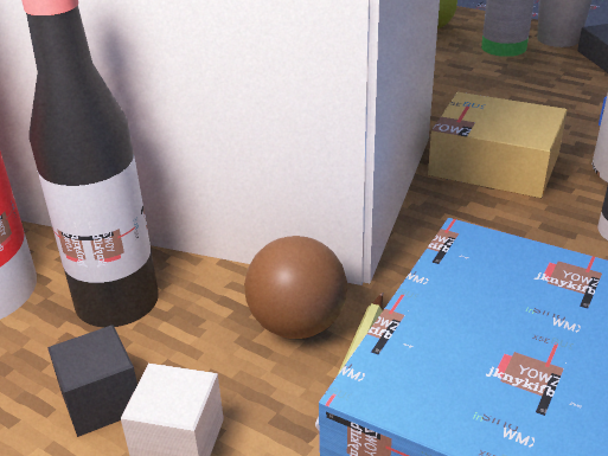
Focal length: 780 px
How far off is the surface at (167, 223) from whoever took this picture?
A) 301 mm
B) 155 mm
C) 80 mm
D) 582 mm
Answer:
D
Give me the range from the camera to the surface at (562, 100).
A) 2654 mm
B) 4898 mm
C) 1438 mm
D) 779 mm
Answer:
D
Distance from camera to the cube @ (94, 378): does it exceed 1000 mm?
A) No
B) Yes
Answer:
A
The surface at (130, 242) is how far from the camera?
A) 498 mm
B) 699 mm
C) 354 mm
Answer:
A
Which is closer to where the photo was taken from, the surface at (199, 429) or the surface at (272, 56)?
A) the surface at (272, 56)
B) the surface at (199, 429)
Answer:
B
which is deeper the surface at (550, 365) or the surface at (134, 220)
A) the surface at (550, 365)
B) the surface at (134, 220)
Answer:
B
